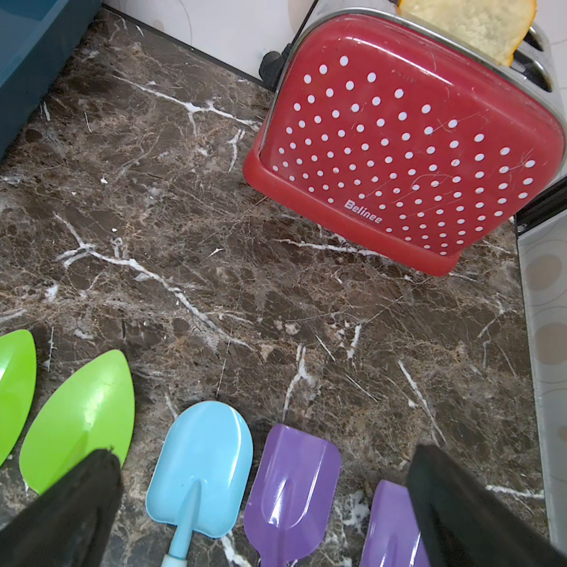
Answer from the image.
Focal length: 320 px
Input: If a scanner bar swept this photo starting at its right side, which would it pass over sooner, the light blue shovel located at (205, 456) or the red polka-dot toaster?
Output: the red polka-dot toaster
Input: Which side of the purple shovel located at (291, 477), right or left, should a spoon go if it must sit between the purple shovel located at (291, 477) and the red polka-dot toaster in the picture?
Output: right
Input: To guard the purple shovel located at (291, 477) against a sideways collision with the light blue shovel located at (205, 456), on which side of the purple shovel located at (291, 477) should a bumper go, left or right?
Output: left
